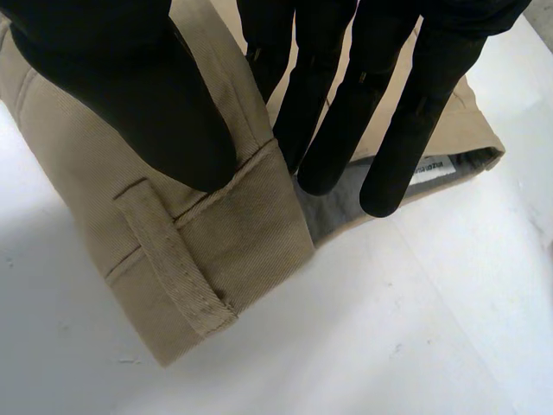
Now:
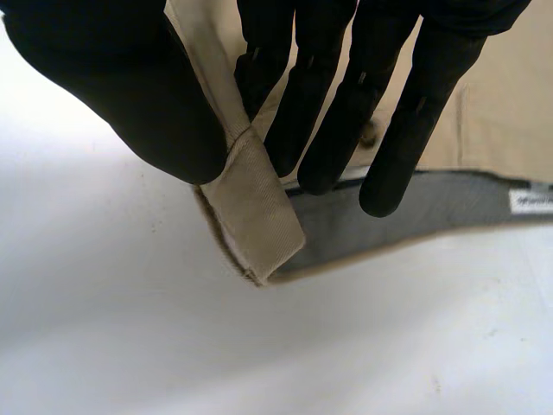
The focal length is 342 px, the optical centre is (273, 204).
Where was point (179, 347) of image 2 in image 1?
out of view
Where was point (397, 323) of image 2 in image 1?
[292, 383]
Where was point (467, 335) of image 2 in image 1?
[376, 360]
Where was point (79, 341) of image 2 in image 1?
out of view
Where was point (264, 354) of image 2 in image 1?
out of view
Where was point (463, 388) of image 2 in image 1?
out of view
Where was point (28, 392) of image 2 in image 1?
out of view
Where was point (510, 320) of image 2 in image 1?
[414, 323]
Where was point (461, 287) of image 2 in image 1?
[356, 305]
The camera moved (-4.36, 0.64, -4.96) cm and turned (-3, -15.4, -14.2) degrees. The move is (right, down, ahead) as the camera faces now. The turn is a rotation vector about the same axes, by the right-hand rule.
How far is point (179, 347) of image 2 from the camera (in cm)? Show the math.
Same point in image 1: out of view, so can't triangulate
Depth ≈ 18.7 cm
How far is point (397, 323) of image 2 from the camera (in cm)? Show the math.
Same point in image 1: (292, 383)
Lens distortion: small
With the camera's turn undone = (292, 383) rotated by (3, 15.4, 14.2) degrees = (341, 377)
Disparity in x = 341 − 397 = -56 px
Pixels from centre = 341 − 273 = 68 px
Depth = (focal length × move right − pixels from centre × move ahead) ÷ disparity = (342 × (-4.36) − 68 × (-4.96)) ÷ (-56) = (-1491.12 − (-337.28)) ÷ (-56) = -1153.84 ÷ (-56) = 20.6 cm
